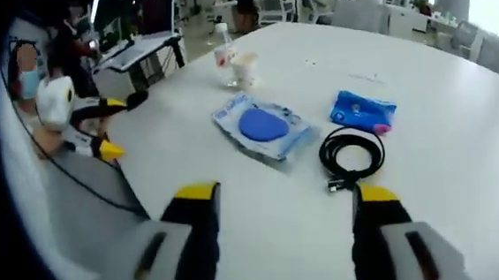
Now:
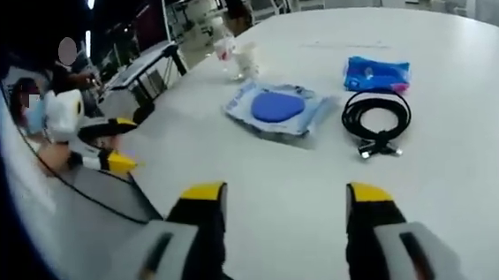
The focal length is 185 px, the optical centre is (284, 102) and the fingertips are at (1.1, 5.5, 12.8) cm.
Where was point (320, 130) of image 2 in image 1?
[298, 157]
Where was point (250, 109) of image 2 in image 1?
[238, 123]
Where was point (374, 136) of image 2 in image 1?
[344, 173]
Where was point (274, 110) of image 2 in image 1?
[259, 129]
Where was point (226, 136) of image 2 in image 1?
[211, 145]
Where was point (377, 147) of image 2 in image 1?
[345, 183]
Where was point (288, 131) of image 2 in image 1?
[268, 153]
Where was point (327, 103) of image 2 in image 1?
[309, 132]
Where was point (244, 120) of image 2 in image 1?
[230, 133]
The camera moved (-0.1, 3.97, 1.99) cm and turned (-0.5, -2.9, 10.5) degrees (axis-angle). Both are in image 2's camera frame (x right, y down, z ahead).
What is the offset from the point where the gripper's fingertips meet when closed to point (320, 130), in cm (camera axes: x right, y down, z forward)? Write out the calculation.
Match in image 1: (298, 157)
Lens distortion: too large to triangulate
Depth ≈ 28.0 cm
Right of the camera ≈ 5.6 cm
Down from the camera ≈ 4.2 cm
From the fingertips = (right, down, depth) − fingertips = (5.6, 4.2, 28.0) − (1.1, 5.5, 12.8) = (4.5, -1.3, 15.2) cm
If I closed now, would that point be between the fingertips? no
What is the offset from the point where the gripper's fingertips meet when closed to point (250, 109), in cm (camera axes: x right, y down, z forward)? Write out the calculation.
Match in image 1: (238, 123)
Lens distortion: small
Corrected for the turn = (238, 123) rotated by (0.5, 2.9, -10.5) degrees = (252, 128)
Disparity in y = 128 − 109 = 19 px
Pixels from centre = 128 − 102 = 26 px
Depth = (focal length × move down − pixels from centre × move ahead) / disparity = (185 × 3.97 − 26 × 1.99) / 19 = (734.45 − 51.74) / 19 = 682.71 / 19 = 35.9 cm
Right of the camera = (x − centre x) × depth / focal length = (250 − 284) × 35.9 / 185 = -6.6 cm
Down from the camera = (y − centre y) × depth / focal length = (109 − 102) × 35.9 / 185 = 1.4 cm
From the fingertips = (right, down, depth) − fingertips = (-6.6, 1.4, 35.9) − (1.1, 5.5, 12.8) = (-7.7, -4.1, 23.1) cm
If I closed now, would that point be between the fingertips? no
